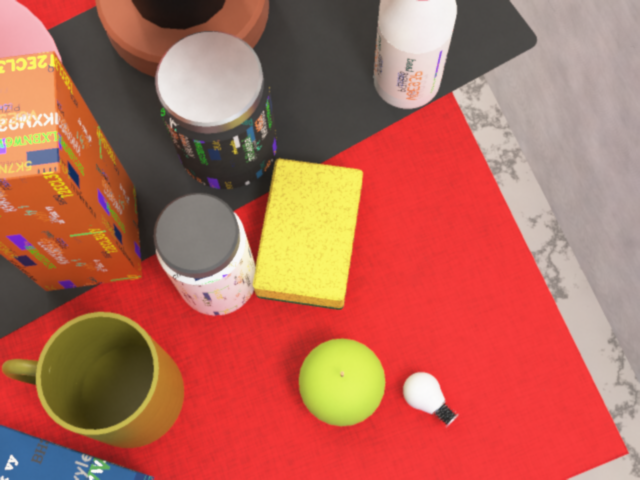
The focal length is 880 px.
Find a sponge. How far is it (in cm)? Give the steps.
Location: (308, 234)
Opposite edges: (297, 303), (317, 164)
Span in pixels = √((317 - 297)² + (303 - 164)²) = 140 px
Actual span ≈ 10.6 cm
Depth = focal length · actual span / span in pixels = 880 · 10.6 / 140 = 66.6 cm
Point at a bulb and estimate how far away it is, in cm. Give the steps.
Location: (427, 396)
Opposite edges: (408, 378), (451, 421)
Span in pixels = √((451 - 408)² + (421 - 378)²) = 61 px
Actual span ≈ 4.3 cm
Depth = focal length · actual span / span in pixels = 880 · 4.3 / 61 = 62.0 cm
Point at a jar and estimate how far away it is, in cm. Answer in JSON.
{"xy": [205, 253], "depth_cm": 56.3}
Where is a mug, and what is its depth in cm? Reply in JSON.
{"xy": [105, 380], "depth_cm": 64.9}
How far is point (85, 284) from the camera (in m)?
0.670
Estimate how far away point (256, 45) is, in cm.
73.7
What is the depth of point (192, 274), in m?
0.562
